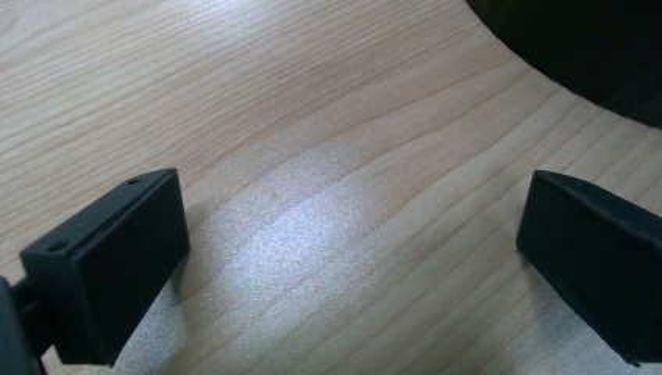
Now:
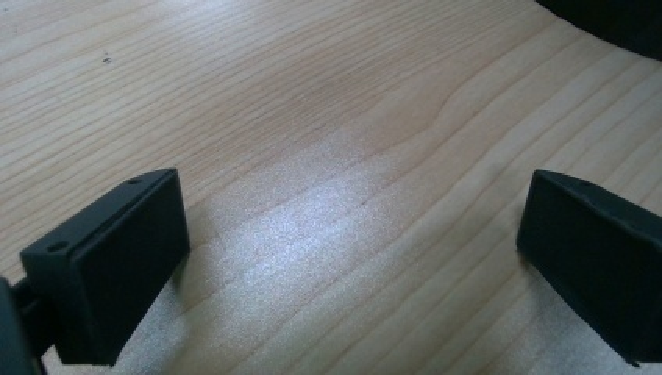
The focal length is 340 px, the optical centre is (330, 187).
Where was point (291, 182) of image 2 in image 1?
[399, 94]
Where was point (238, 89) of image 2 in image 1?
[344, 20]
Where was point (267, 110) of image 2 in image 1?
[372, 37]
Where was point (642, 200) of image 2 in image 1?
out of view
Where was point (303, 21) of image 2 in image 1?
out of view
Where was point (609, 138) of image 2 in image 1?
out of view
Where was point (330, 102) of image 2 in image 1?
[427, 33]
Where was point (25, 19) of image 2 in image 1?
out of view
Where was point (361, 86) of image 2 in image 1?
[454, 21]
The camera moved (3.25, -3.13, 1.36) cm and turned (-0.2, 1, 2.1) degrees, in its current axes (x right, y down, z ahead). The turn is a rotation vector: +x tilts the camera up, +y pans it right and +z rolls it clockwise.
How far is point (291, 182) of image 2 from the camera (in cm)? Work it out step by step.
Match in image 1: (399, 94)
Lens distortion: small
Without the rotation = (399, 94) rotated by (0.2, -1, -2.1) degrees = (389, 91)
Parallax in x = 389 - 291 = 98 px
Pixels from centre = 389 - 330 = 59 px
Depth = (focal length * move right - pixels from centre * move ahead) / parallax = (340 * 3.25 - 59 * 1.36) / 98 = (1105 - 80.24) / 98 = 1024.76 / 98 = 10.5 cm
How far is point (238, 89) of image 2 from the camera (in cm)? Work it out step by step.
Match in image 1: (344, 20)
Lens distortion: small
Without the rotation = (344, 20) rotated by (0.2, -1, -2.1) degrees = (332, 18)
Parallax in x = 332 - 238 = 94 px
Pixels from centre = 332 - 330 = 2 px
Depth = (focal length * move right - pixels from centre * move ahead) / parallax = (340 * 3.25 - 2 * 1.36) / 94 = (1105 - 2.72) / 94 = 1102.28 / 94 = 11.7 cm
